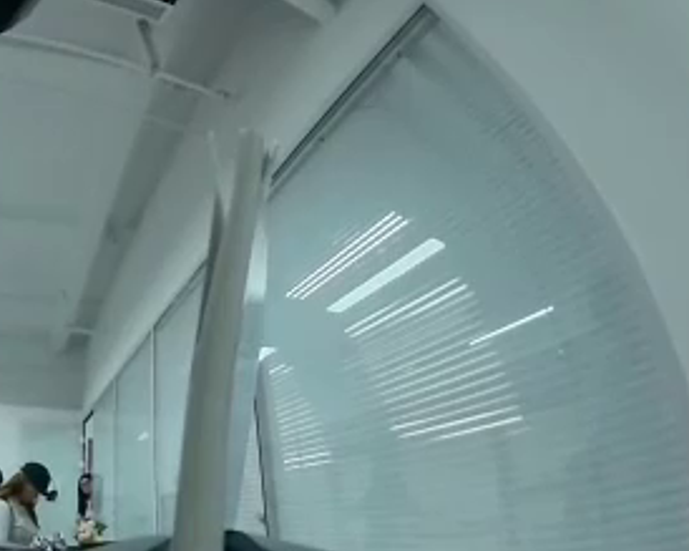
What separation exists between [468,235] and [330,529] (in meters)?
0.765

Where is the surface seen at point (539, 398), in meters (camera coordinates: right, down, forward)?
(0.350, 0.197, 0.660)

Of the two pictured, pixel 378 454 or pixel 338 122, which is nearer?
pixel 378 454

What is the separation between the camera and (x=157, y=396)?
6.199ft

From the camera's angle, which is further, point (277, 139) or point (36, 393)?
point (36, 393)

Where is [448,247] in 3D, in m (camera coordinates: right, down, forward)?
(0.225, -0.061, 0.871)

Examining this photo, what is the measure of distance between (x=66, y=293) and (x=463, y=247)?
146.57 inches

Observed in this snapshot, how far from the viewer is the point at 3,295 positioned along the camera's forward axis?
9.294 ft

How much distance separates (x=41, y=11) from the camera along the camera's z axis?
1303 mm

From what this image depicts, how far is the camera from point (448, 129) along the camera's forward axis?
93.2cm

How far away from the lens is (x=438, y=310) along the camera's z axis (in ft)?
2.791

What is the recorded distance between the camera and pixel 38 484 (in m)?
1.426

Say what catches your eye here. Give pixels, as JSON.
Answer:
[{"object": "thin upright sheet", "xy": [207, 471]}]

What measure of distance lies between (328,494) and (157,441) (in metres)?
1.351

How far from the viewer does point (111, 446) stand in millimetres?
2444

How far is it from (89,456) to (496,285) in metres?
4.150

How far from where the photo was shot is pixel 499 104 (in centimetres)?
84.3

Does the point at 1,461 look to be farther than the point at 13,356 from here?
No
